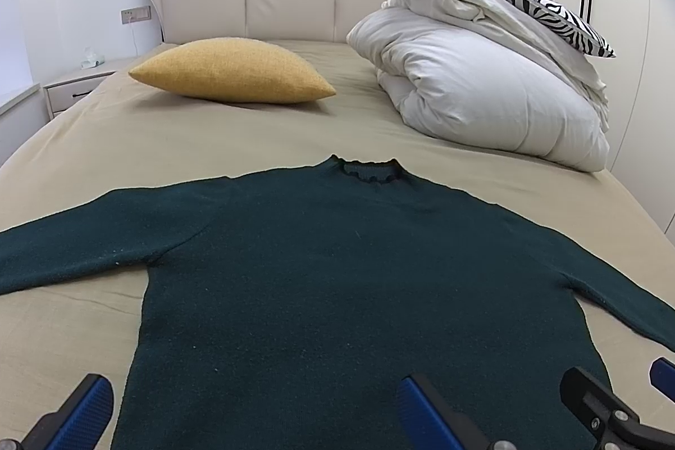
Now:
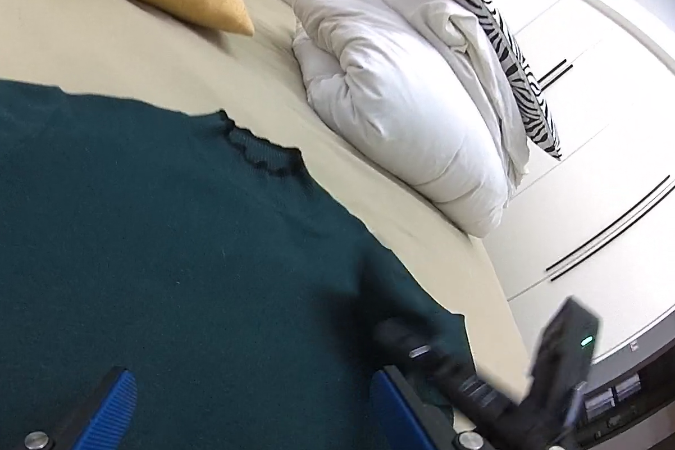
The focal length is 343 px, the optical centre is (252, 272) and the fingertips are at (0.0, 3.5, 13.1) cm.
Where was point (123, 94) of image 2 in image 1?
[265, 168]
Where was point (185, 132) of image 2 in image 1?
[314, 177]
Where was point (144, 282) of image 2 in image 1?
[313, 257]
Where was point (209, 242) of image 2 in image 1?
[348, 230]
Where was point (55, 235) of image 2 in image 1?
[256, 244]
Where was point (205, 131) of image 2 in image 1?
[327, 172]
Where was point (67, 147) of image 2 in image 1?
[247, 204]
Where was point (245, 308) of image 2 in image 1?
[382, 260]
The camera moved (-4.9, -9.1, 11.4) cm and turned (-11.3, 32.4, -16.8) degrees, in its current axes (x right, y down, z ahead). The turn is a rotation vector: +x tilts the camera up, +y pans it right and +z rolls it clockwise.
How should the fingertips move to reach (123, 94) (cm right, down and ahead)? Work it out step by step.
Match in image 1: (265, 168)
Lens distortion: too large to triangulate
Depth by eye ≈ 24.6 cm
Right of the camera ≈ -10.9 cm
Down from the camera ≈ -15.0 cm
Offset = (right, down, depth) − fingertips = (-10.9, -15.0, 24.6) − (0.0, 3.5, 13.1) = (-10.9, -18.5, 11.5) cm
Would closing now pinch that exact spot? no
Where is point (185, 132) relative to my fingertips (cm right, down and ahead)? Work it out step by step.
Match in image 1: (314, 177)
Lens distortion: too large to triangulate
Depth by eye ≈ 26.2 cm
Right of the camera ≈ -5.5 cm
Down from the camera ≈ -11.6 cm
Offset = (right, down, depth) − fingertips = (-5.5, -11.6, 26.2) − (0.0, 3.5, 13.1) = (-5.5, -15.1, 13.1) cm
Would closing now pinch that exact spot? no
